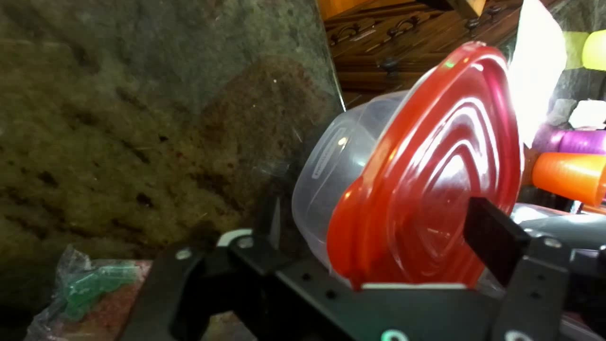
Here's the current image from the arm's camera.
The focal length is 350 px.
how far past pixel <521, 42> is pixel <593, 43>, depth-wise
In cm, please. 12.6 centimetres
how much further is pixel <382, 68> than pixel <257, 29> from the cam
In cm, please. 33.1 centimetres
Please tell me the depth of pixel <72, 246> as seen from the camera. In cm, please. 16.2 centimetres
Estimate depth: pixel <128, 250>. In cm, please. 18.1 centimetres
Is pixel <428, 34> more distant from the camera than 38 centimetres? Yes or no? yes
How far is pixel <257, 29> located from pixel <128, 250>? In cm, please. 14.1 centimetres
